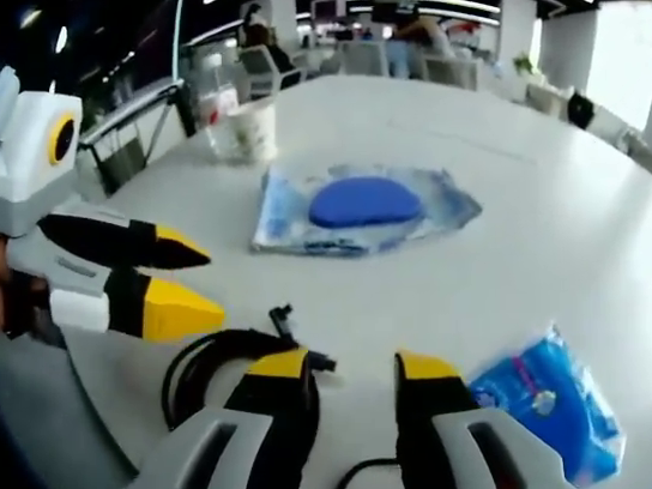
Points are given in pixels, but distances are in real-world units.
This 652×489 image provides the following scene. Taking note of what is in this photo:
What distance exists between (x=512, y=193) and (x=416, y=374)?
0.977ft

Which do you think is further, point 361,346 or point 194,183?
point 194,183

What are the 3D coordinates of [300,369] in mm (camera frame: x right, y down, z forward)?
(-11, 48, 88)

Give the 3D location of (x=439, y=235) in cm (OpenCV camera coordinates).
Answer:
(10.6, -0.8, 22.2)

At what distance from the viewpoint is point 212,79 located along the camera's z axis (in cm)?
30.0

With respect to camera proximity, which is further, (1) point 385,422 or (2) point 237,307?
(2) point 237,307

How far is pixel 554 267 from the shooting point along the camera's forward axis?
17.4cm

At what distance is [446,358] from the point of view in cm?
14.4

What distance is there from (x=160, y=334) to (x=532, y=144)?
63.4 cm

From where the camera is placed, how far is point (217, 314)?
0.122 meters

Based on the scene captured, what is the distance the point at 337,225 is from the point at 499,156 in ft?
1.042

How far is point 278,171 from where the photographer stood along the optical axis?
331mm

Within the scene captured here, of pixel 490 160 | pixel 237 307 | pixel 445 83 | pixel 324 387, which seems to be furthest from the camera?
pixel 445 83

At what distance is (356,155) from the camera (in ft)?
1.128

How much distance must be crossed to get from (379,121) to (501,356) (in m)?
0.443

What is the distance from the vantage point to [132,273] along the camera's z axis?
100 mm

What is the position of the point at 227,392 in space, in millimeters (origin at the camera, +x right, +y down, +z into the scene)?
(-69, 100, 142)

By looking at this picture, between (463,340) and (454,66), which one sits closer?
(463,340)

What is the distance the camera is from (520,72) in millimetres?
1904

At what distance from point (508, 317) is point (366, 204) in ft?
0.548

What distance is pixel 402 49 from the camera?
4.774ft

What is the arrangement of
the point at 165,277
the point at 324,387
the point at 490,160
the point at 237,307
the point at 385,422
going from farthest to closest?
1. the point at 490,160
2. the point at 165,277
3. the point at 237,307
4. the point at 324,387
5. the point at 385,422

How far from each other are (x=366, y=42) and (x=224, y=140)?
2.099 m
